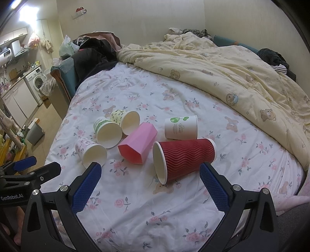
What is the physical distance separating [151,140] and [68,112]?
407 mm

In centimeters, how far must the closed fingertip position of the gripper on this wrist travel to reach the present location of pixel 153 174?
14.5

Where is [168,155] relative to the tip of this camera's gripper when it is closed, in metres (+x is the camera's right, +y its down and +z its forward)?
(0.030, 0.009, 0.070)

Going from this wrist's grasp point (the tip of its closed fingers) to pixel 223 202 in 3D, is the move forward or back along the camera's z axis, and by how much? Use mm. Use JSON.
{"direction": "back", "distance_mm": 70}

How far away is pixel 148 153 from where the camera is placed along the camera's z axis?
27.9 centimetres

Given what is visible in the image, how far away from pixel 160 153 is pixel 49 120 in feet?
6.022

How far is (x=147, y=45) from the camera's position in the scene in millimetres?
1103

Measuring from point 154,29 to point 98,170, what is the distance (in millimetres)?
1710

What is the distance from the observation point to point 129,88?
535 millimetres

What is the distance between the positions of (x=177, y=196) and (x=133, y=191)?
0.095 m

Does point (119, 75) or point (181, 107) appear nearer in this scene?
point (181, 107)

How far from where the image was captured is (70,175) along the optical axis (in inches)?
9.92

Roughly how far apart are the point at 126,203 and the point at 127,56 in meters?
0.911

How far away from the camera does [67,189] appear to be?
0.204ft

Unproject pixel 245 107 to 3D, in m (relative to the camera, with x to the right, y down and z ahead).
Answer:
(0.330, -0.075, 0.309)

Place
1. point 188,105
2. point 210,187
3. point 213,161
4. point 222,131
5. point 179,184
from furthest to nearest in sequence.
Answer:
point 188,105, point 222,131, point 213,161, point 179,184, point 210,187

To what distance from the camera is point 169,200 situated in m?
0.203

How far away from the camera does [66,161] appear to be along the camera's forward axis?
0.281 m

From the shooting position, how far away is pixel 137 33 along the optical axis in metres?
1.174

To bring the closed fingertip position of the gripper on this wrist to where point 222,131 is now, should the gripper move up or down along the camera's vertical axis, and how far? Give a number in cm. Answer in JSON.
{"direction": "up", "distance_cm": 3.0}

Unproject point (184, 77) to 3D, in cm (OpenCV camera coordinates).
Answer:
(15.3, -23.1, 48.1)

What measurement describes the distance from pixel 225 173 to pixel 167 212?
156 millimetres

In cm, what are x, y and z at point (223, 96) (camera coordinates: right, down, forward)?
(27.0, -11.9, 36.6)

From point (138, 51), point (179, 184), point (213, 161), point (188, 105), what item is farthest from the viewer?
point (138, 51)

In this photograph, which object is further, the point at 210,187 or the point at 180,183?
the point at 180,183

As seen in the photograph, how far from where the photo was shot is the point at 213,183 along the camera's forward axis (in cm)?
7.8

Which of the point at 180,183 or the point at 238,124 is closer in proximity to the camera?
the point at 180,183
